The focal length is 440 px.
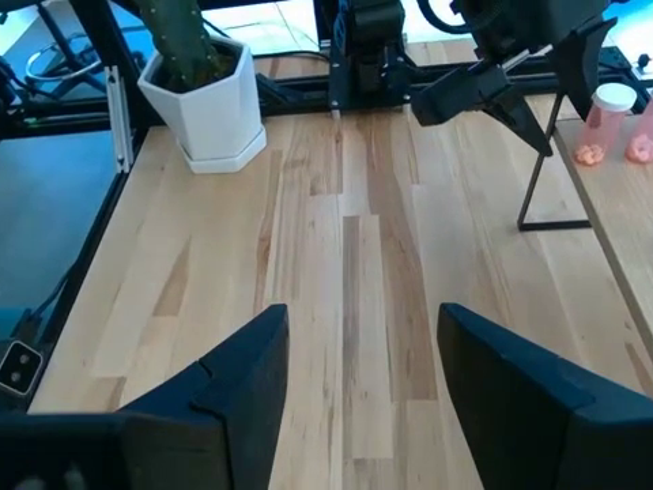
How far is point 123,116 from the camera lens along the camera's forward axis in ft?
2.129

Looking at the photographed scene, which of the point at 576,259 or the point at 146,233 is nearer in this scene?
the point at 576,259

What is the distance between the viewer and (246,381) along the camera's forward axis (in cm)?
6.8

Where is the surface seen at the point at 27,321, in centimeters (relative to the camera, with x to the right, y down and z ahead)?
(-31.8, 8.2, 46.8)

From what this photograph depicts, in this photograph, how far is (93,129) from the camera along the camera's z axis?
734 mm

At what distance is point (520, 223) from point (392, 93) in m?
0.285

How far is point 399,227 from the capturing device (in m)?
0.530

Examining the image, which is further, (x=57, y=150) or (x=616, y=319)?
(x=57, y=150)

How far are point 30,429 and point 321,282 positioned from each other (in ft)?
1.511

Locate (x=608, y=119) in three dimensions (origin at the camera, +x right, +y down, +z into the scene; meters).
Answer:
(0.216, -0.096, 0.333)

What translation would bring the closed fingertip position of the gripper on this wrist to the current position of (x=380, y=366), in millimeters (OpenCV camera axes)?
(41, 99, 318)

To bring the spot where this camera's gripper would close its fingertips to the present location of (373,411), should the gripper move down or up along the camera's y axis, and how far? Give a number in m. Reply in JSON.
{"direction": "down", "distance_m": 0.133}

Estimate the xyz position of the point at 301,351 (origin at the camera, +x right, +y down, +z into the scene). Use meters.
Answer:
(-0.025, 0.108, 0.446)

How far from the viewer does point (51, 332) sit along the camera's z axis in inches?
19.20

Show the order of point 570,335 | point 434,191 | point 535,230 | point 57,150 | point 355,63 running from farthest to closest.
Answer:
point 57,150
point 355,63
point 434,191
point 535,230
point 570,335

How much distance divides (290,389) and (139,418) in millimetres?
403

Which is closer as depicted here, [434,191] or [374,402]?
[374,402]

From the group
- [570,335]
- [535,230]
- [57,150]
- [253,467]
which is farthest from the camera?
[57,150]

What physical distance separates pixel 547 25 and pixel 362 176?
0.985 feet

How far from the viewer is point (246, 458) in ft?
0.228

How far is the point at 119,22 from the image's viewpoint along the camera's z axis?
614 mm

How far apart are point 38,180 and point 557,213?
2142 mm

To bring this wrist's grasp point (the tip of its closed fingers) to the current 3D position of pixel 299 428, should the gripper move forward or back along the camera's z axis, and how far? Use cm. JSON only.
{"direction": "forward", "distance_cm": 29.0}

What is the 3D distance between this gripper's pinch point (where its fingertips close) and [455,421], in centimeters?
32.7

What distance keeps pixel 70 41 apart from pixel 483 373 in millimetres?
3079

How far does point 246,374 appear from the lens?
6.9 centimetres

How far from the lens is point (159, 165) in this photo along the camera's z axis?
0.652 m
